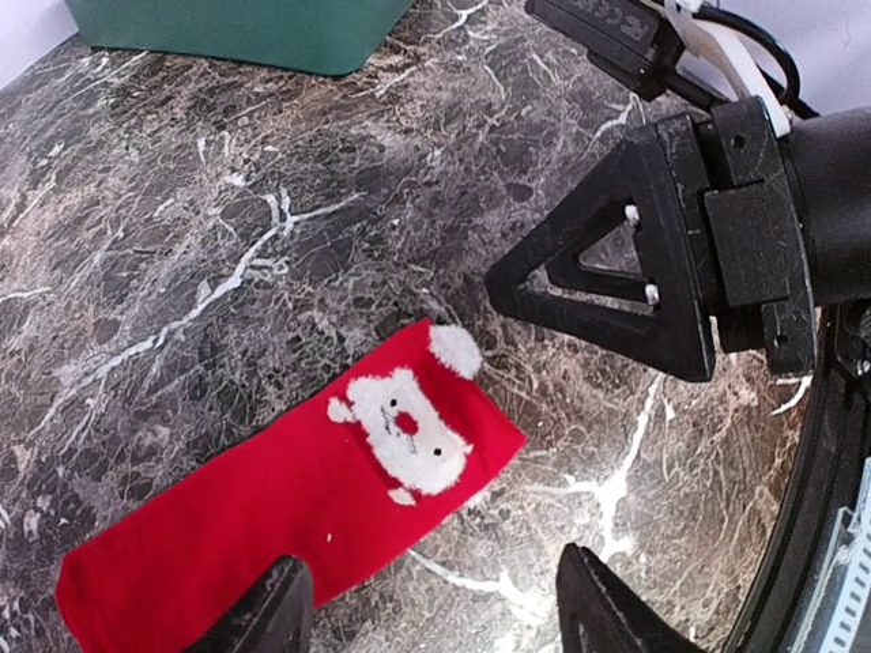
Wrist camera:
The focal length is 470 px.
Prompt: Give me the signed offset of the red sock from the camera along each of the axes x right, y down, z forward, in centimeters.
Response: (-2.6, 5.9, 19.1)

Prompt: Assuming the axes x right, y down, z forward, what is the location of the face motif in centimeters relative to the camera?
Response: (-0.5, 4.9, 19.6)

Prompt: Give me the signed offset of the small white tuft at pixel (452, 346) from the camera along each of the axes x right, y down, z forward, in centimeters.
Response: (1.2, 0.8, 20.7)

